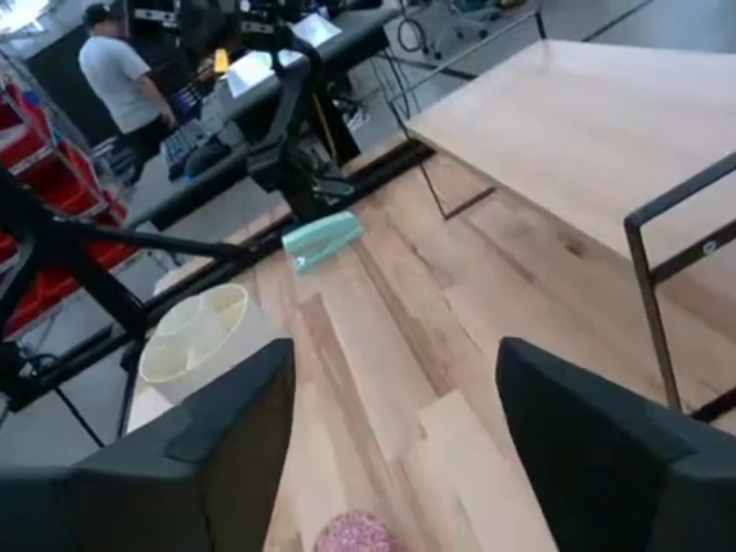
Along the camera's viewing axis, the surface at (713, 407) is 343 mm out.
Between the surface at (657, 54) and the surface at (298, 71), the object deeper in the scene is the surface at (298, 71).
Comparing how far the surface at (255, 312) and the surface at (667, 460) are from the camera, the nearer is the surface at (667, 460).
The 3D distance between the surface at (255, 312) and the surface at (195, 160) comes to 772 mm.
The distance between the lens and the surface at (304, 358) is 598 mm.
